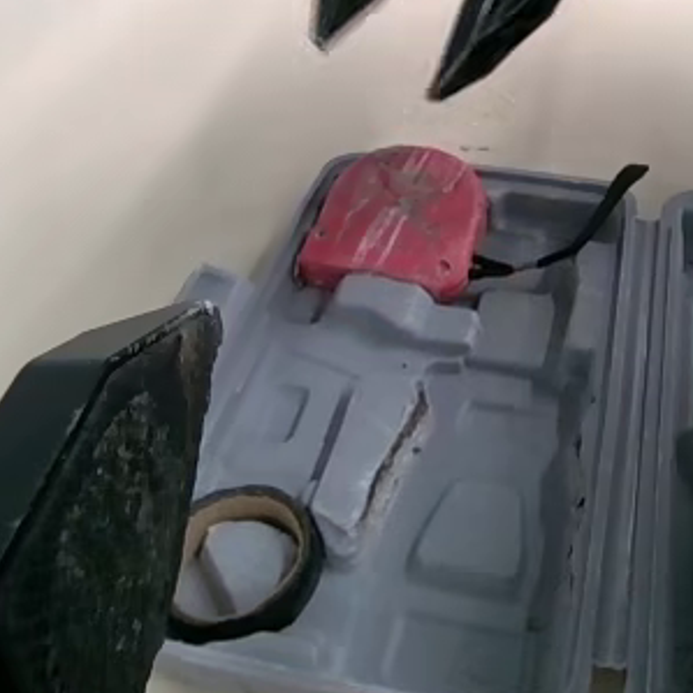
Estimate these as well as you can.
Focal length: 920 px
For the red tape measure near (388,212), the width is 5.9 cm.
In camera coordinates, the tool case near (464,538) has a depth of 23.7 cm.
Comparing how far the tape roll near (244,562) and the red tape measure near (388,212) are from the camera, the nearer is the tape roll.
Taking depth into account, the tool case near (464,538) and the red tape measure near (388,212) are 12.5 cm apart.
